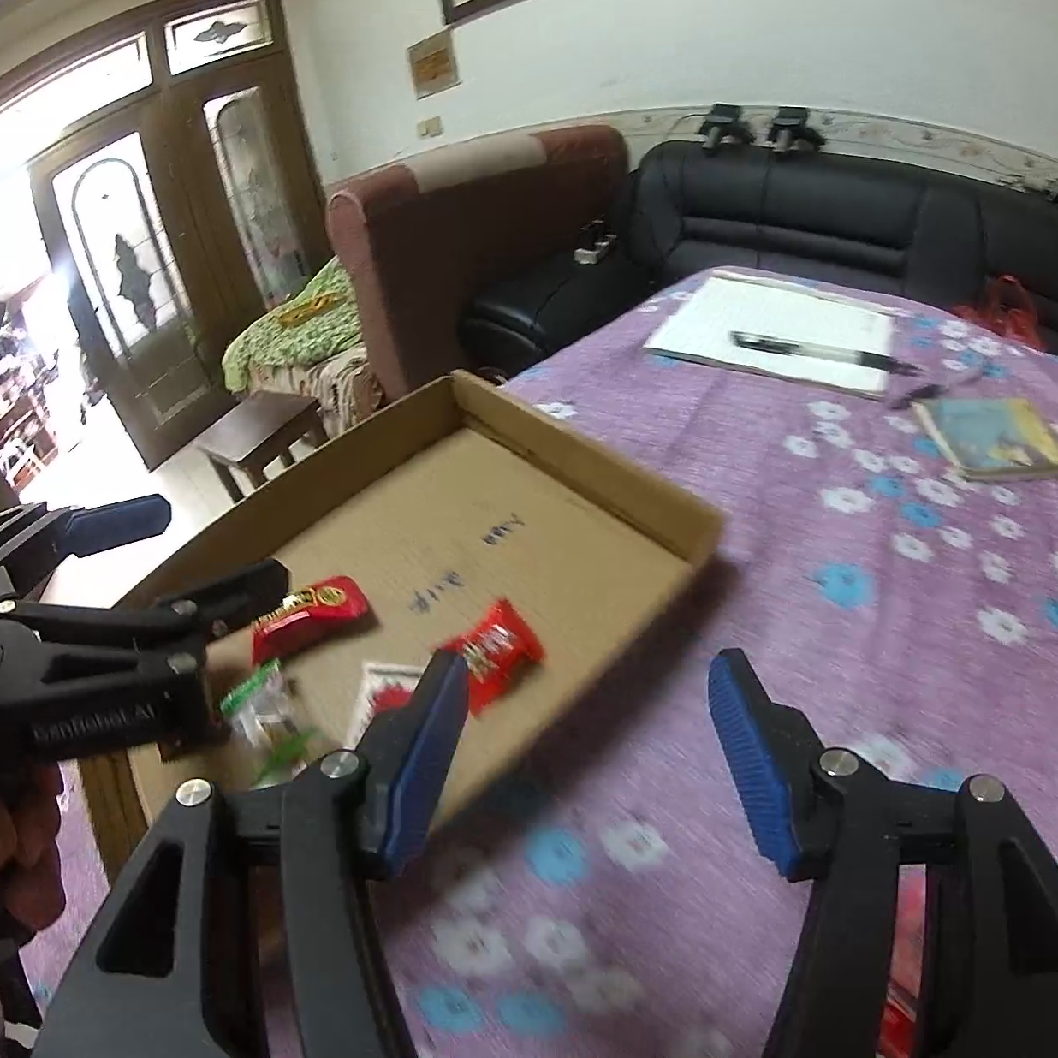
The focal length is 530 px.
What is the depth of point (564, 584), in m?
0.238
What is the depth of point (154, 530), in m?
0.173
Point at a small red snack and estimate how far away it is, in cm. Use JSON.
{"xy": [500, 644], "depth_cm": 20.3}
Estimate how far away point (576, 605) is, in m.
0.230
